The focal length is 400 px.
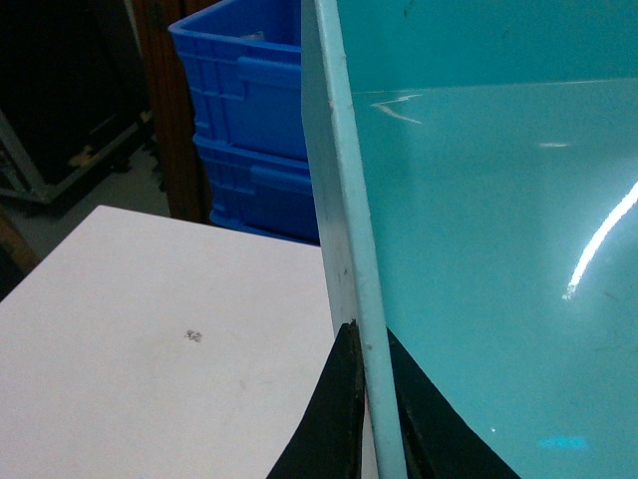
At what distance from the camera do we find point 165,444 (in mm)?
375

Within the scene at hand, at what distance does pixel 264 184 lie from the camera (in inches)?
24.86

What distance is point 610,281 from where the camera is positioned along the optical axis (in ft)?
0.59

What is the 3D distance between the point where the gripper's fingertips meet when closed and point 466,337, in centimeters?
8.0

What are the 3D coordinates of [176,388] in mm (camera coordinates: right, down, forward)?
(-157, 145, 416)

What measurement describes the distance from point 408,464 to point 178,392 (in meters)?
0.40

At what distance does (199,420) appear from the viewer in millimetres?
392

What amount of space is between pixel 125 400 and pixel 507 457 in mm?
380

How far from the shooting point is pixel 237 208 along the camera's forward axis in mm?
714

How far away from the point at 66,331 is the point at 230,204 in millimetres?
332

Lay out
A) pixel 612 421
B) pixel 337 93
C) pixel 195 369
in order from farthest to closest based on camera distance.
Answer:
1. pixel 195 369
2. pixel 612 421
3. pixel 337 93

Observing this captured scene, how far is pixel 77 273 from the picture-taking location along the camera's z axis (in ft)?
1.74

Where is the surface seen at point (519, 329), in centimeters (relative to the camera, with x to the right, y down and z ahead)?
(8.0, 3.4, 16.8)

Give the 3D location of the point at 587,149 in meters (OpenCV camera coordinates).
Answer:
(0.125, -0.048, 0.194)

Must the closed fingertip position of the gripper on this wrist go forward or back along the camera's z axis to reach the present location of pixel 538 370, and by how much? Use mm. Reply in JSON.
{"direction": "forward", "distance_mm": 66}

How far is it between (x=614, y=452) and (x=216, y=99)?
1.917 ft

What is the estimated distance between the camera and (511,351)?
166 mm

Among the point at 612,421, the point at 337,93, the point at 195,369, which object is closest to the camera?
the point at 337,93

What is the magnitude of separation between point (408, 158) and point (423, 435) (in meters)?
0.14

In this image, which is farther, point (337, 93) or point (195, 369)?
point (195, 369)

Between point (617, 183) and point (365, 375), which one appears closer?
point (365, 375)

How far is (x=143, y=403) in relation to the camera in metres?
0.41

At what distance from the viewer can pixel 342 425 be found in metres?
0.07

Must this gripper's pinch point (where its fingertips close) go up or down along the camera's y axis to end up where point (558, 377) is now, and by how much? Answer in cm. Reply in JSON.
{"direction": "down", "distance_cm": 3.1}

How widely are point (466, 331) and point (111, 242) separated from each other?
1.788 feet

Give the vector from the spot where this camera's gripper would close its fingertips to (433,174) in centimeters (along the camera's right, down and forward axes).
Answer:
(3.8, -5.6, 8.1)

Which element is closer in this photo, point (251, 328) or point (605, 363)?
point (605, 363)
